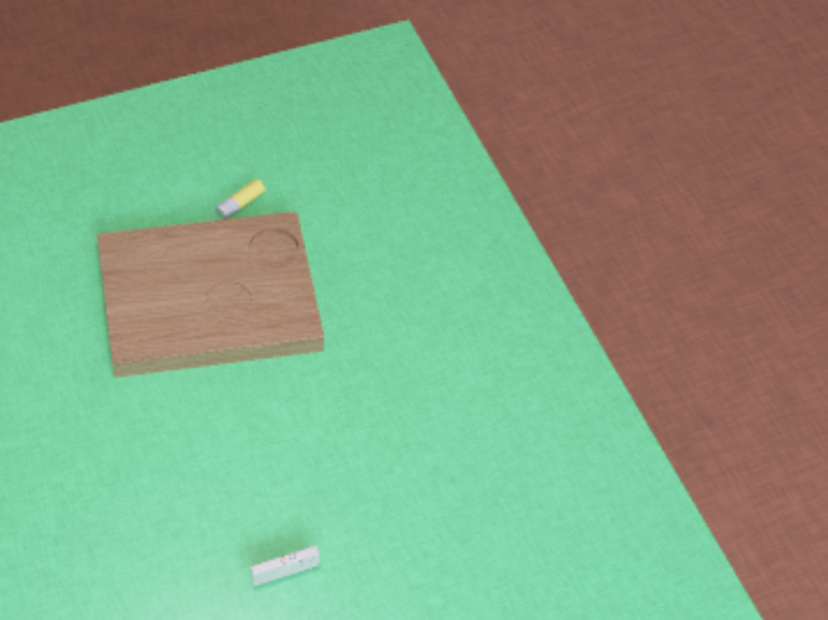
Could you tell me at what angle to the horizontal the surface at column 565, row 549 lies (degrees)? 0
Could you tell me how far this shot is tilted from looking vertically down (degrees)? 35
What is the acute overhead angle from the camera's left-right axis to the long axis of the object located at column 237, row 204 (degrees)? 46
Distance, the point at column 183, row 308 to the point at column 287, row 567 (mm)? 253
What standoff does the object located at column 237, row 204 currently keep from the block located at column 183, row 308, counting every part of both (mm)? 14
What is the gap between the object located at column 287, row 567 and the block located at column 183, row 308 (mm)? 190
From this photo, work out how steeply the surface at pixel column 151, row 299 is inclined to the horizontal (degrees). 0
